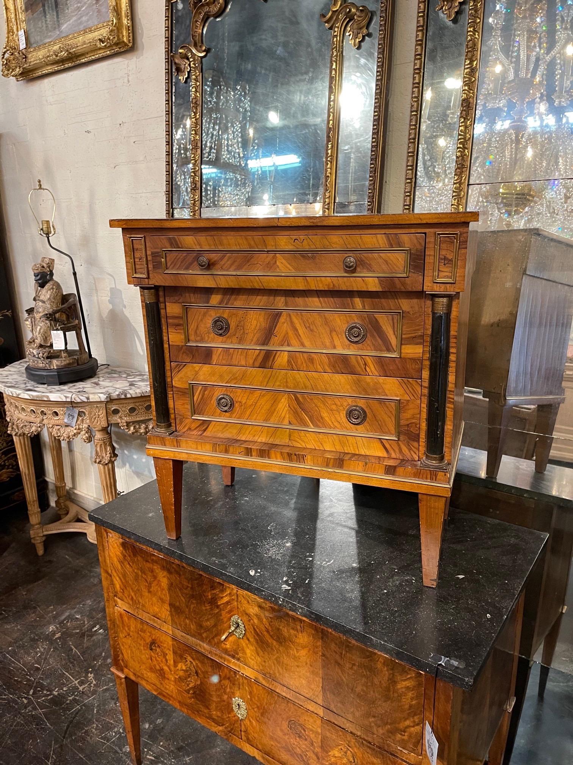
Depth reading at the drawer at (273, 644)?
1.3 meters
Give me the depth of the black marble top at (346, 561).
1.3 meters
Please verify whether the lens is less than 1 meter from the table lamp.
No
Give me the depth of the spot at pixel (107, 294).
2.5 meters
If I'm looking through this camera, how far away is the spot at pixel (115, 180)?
2.3 meters
